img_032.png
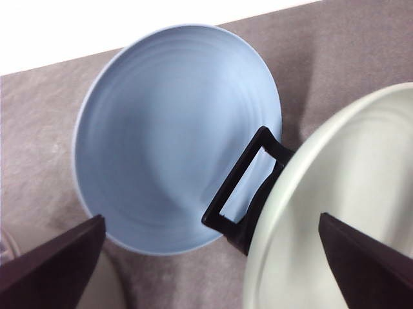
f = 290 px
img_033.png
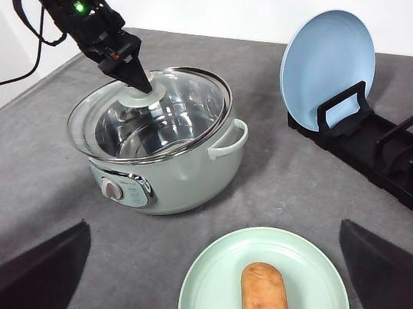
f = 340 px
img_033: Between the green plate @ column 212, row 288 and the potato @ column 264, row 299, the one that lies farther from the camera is the green plate.
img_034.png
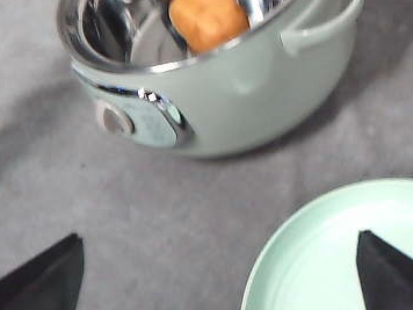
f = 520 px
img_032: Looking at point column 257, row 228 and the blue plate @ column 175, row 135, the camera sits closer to point column 257, row 228.
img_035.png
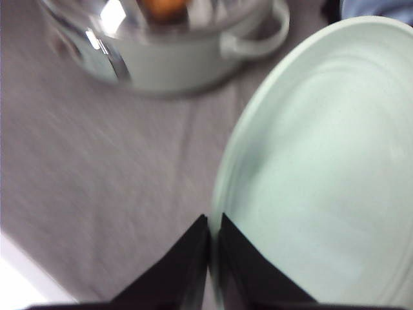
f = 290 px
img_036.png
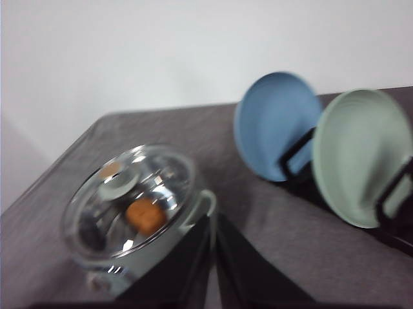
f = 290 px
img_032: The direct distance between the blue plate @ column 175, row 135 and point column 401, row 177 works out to 0.177 m.
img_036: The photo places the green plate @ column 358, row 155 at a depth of 0.447 m.
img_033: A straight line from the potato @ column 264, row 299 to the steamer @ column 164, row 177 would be 0.198 m long.
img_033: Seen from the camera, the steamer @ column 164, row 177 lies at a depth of 0.475 m.
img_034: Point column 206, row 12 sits 0.441 m from the camera.
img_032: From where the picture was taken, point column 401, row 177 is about 0.202 m away.
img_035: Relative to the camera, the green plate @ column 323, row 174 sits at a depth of 0.157 m.
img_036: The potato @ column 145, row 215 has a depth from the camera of 0.491 m.
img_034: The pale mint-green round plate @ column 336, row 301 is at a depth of 0.365 m.
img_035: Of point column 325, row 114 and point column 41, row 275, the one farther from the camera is point column 41, row 275.
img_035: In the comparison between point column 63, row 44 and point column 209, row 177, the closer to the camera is point column 63, row 44.
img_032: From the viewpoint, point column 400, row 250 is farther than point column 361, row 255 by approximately 0.131 m.
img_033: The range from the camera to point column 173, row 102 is 0.620 m.
